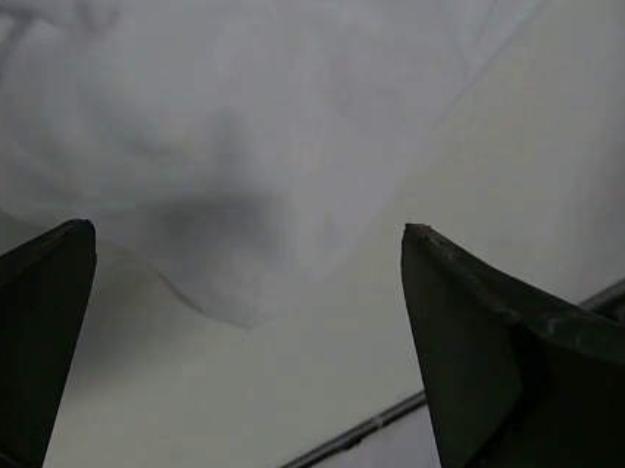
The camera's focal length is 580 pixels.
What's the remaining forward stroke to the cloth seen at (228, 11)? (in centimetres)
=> 7.5
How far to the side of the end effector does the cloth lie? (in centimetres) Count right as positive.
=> -0.7
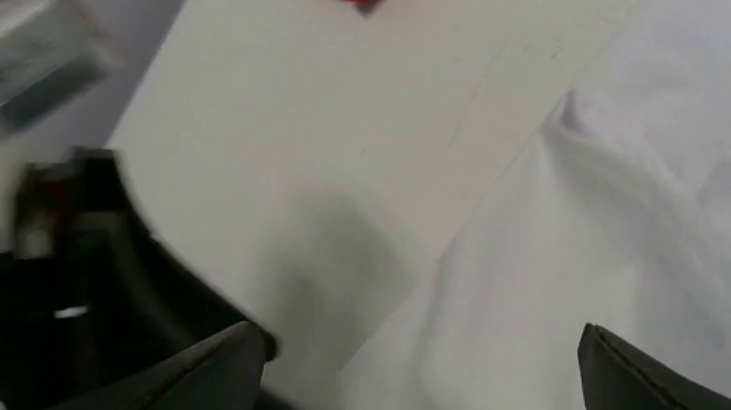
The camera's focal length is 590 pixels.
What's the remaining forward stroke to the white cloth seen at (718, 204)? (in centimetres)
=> 7.1
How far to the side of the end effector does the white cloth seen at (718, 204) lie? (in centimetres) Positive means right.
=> 10.3
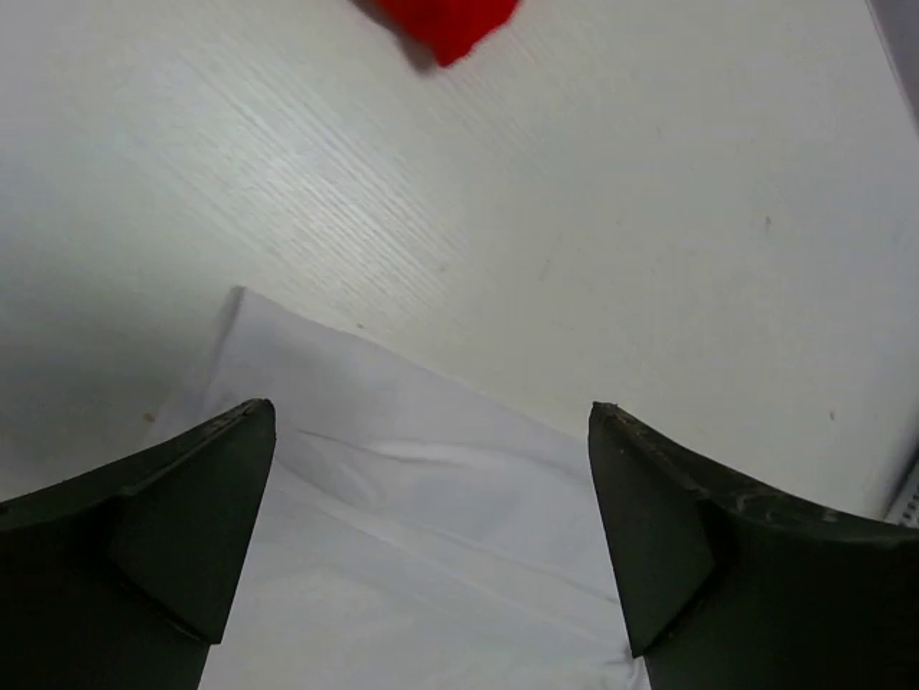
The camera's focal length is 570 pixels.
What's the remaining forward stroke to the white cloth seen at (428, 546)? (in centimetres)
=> 3.5
